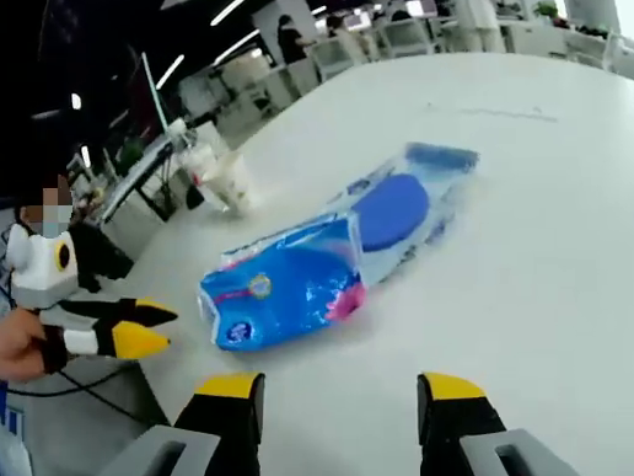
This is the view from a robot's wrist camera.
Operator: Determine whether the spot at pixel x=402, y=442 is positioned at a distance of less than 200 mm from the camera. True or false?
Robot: true
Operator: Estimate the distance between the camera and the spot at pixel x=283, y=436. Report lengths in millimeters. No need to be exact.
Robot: The depth is 146 mm.
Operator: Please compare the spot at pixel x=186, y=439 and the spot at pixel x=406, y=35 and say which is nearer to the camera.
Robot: The spot at pixel x=186, y=439 is closer to the camera.
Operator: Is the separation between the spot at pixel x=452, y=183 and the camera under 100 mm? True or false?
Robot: false
